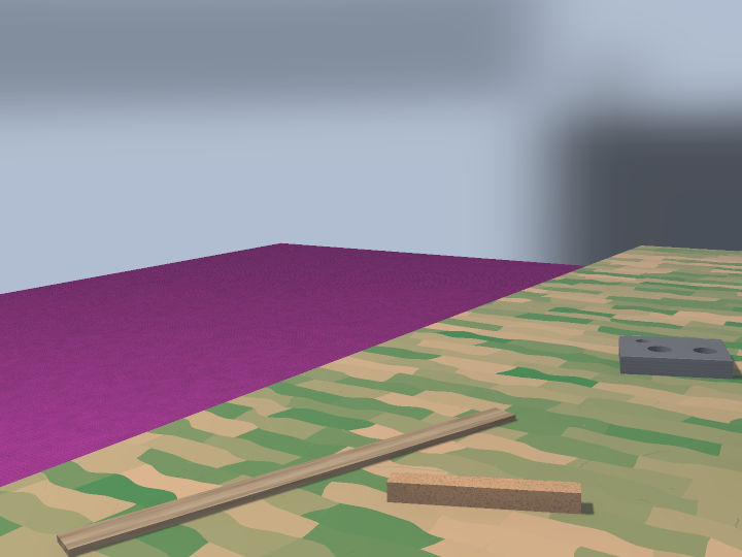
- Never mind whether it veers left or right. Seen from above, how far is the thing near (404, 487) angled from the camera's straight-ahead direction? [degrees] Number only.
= 78
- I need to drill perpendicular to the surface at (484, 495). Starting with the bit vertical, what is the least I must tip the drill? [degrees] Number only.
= 90
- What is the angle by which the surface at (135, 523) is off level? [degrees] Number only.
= 1
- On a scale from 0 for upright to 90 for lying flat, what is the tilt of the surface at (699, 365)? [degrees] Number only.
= 0
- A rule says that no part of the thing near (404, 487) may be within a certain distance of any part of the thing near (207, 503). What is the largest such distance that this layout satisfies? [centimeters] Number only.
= 3.5
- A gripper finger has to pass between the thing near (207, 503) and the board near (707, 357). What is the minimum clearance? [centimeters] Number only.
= 13.2
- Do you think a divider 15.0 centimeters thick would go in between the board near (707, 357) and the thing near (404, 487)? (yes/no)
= Yes
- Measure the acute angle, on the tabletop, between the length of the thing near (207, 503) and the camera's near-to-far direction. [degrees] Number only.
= 55
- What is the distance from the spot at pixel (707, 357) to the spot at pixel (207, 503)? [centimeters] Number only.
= 38.4
